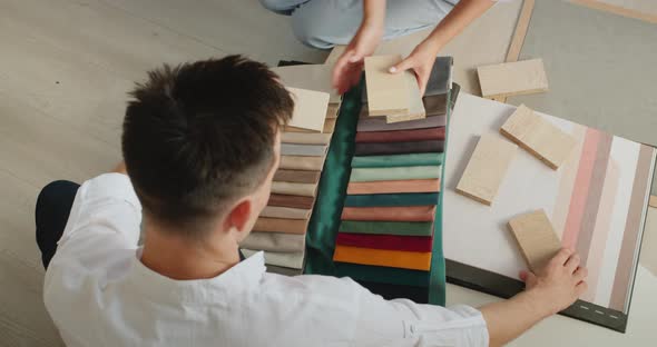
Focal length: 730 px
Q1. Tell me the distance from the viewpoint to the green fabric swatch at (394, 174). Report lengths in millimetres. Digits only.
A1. 1571

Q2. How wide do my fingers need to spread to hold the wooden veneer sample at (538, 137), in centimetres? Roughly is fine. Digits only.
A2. 8

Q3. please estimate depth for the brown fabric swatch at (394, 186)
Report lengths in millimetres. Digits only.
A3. 1554

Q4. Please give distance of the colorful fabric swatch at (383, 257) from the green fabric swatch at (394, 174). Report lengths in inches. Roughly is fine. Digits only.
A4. 8

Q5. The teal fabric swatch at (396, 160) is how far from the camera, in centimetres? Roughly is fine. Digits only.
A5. 158

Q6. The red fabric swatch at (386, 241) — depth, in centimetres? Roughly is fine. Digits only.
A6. 150

